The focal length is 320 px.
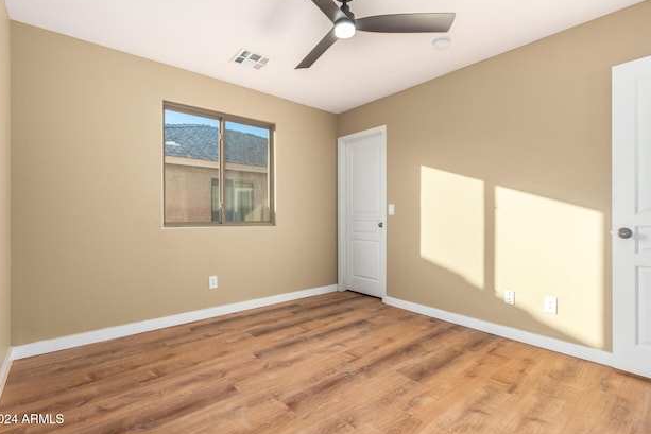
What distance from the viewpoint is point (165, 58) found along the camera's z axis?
294 cm

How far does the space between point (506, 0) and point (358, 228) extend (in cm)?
286

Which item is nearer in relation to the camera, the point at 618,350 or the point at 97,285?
the point at 618,350

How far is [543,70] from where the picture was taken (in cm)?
254

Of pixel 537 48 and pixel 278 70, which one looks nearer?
pixel 537 48

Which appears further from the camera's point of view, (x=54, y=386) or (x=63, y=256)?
(x=63, y=256)

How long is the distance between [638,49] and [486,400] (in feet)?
8.26

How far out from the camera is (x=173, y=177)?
3204 millimetres

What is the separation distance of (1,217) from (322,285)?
10.5 feet

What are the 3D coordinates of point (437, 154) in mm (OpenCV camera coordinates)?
(1168, -659, 3312)

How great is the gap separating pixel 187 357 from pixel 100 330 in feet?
2.97

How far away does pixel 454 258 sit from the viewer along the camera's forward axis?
10.4 ft

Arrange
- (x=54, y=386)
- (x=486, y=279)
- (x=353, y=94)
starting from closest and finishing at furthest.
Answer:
(x=54, y=386) < (x=486, y=279) < (x=353, y=94)

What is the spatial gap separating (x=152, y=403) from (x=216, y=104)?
2.74m

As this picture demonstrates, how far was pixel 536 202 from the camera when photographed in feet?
8.51

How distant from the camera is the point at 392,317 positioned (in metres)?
3.32

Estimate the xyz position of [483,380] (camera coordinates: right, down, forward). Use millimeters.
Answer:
(1021, 1055, 2058)

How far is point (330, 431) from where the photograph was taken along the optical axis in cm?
158

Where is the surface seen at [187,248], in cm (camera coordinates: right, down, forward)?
(-138, 32, 318)

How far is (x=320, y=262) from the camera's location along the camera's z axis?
14.2 ft

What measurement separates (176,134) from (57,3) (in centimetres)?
125

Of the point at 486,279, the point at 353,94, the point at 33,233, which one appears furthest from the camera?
the point at 353,94

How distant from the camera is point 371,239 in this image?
4172mm
